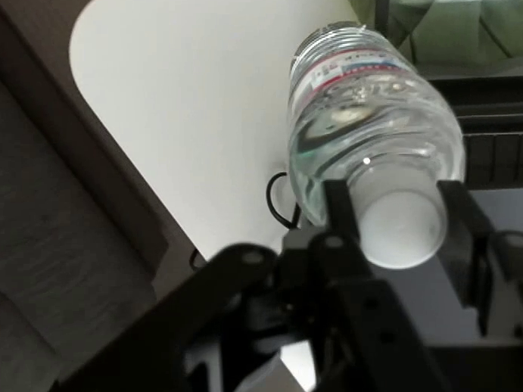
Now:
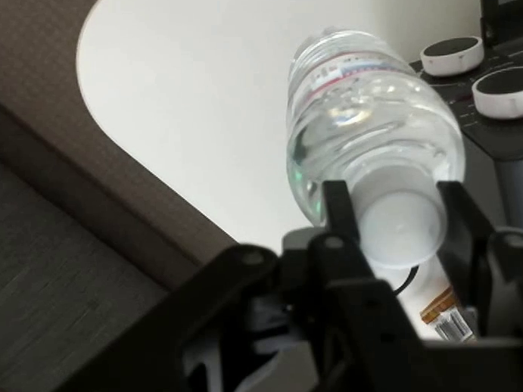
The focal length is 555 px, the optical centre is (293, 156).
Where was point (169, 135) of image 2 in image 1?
[126, 107]
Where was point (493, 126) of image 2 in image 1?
hidden
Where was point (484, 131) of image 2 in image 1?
hidden
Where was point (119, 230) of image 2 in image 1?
[86, 161]
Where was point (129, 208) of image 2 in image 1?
[101, 144]
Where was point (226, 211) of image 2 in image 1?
[155, 173]
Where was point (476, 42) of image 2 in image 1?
hidden
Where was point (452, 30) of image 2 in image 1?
hidden
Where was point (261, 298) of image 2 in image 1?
on the gripper
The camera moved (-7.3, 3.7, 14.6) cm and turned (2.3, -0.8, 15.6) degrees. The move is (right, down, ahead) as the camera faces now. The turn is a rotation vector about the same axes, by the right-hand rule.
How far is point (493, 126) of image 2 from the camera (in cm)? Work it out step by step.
Same point in image 1: hidden, so can't triangulate
Depth by eye ≈ 29.4 cm
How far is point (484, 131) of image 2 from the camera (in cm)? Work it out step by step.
Same point in image 1: hidden, so can't triangulate
Depth by eye ≈ 29.4 cm
